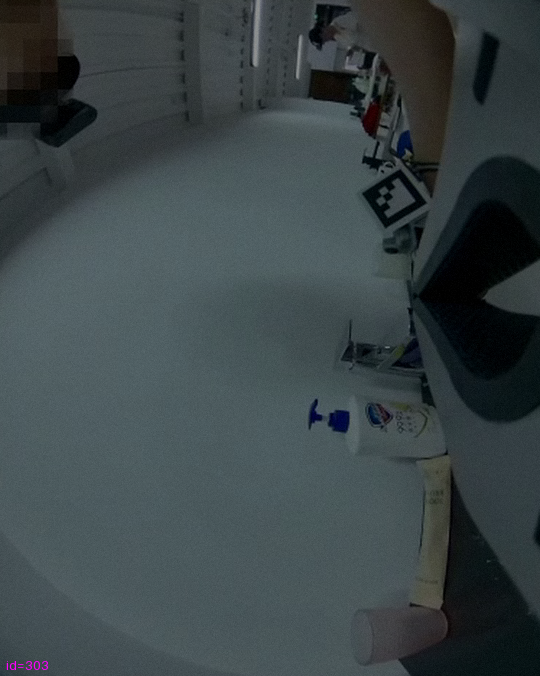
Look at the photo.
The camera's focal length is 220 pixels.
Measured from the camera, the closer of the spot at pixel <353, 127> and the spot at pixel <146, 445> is the spot at pixel <146, 445>.
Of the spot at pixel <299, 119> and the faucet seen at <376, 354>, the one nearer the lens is the faucet seen at <376, 354>.
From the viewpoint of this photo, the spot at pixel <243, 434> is 34.9 cm away.
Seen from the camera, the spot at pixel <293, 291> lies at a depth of 48.8 cm.
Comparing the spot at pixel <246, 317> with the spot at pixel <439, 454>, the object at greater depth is the spot at pixel <246, 317>.
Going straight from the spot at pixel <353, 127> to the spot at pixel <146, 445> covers 305.3 cm.
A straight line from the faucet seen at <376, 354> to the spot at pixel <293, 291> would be 25.0 cm long.
